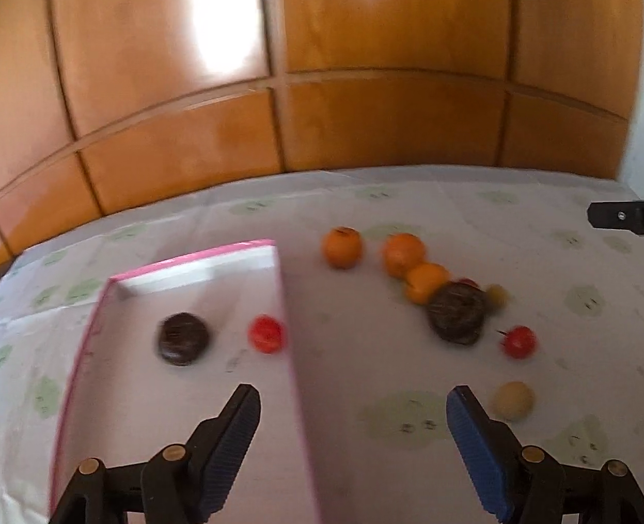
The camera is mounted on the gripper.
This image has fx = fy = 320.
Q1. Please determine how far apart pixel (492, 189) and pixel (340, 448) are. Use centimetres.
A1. 42.8 centimeters.

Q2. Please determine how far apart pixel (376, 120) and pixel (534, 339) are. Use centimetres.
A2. 40.9 centimeters.

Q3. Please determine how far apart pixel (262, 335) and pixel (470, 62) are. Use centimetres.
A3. 51.1 centimeters.

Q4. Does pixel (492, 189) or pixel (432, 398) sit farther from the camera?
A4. Pixel (492, 189).

